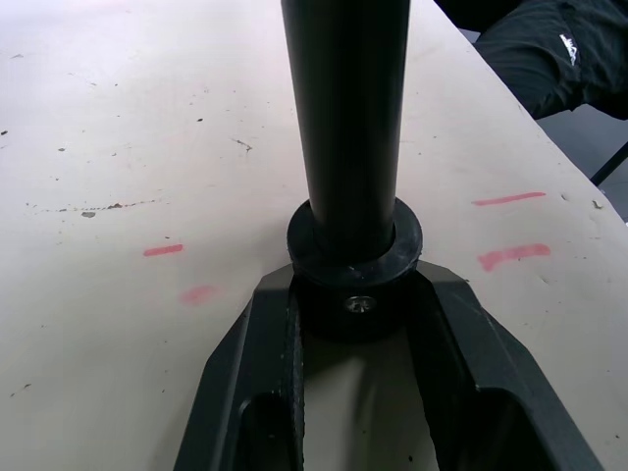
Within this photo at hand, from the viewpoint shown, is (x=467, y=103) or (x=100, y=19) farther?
(x=100, y=19)

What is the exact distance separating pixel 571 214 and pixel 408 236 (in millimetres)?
70

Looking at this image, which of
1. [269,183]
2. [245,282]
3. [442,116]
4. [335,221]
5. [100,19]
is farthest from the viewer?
[100,19]

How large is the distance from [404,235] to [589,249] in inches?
2.59

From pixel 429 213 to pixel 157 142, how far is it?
0.10 m

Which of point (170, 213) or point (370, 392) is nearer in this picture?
point (370, 392)

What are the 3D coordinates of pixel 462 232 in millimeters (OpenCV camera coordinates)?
(44, 0, 113)

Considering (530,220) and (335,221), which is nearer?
(335,221)

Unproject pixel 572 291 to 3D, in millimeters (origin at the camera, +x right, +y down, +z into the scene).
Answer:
(69, 16, 100)

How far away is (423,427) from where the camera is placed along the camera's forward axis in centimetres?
8.0

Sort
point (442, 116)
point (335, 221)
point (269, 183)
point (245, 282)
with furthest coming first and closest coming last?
point (442, 116) → point (269, 183) → point (245, 282) → point (335, 221)

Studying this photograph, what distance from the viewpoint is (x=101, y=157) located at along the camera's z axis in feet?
0.46

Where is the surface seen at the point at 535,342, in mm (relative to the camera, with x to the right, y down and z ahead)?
(54, 27, 92)

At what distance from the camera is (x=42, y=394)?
8.7cm

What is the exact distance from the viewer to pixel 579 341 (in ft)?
0.30

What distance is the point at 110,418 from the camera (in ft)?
0.27

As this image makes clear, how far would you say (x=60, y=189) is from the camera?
129mm

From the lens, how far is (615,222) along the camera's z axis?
0.374 ft

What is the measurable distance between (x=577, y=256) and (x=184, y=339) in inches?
4.29

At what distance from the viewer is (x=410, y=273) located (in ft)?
0.26

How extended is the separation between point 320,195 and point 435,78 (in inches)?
4.87

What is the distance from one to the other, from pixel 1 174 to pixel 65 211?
0.04 metres

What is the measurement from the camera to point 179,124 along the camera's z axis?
0.15m
